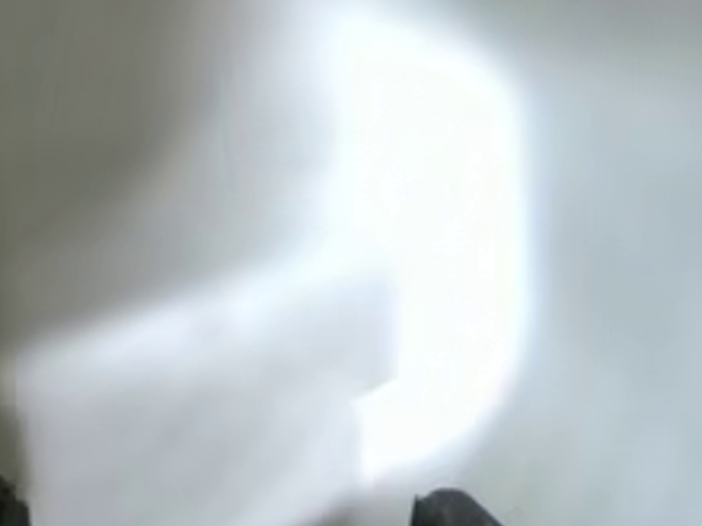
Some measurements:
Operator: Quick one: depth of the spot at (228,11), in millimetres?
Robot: About 98 millimetres from the camera.
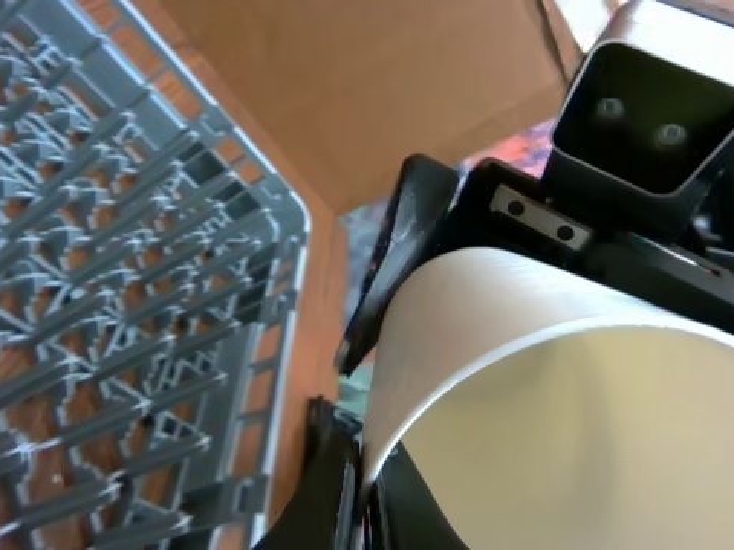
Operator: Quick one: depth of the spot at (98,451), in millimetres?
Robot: About 361 millimetres from the camera.
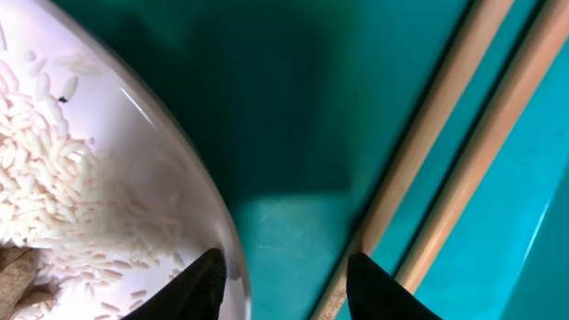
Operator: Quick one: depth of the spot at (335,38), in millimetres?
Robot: About 71 millimetres from the camera.
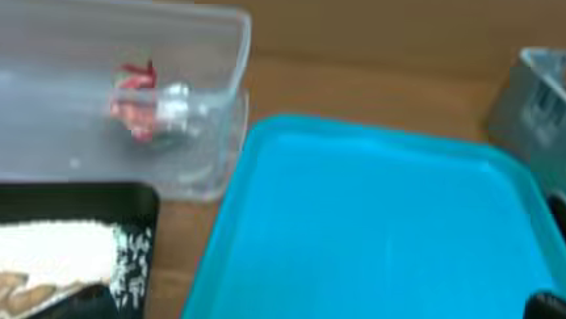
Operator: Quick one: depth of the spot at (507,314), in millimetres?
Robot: About 313 millimetres from the camera.
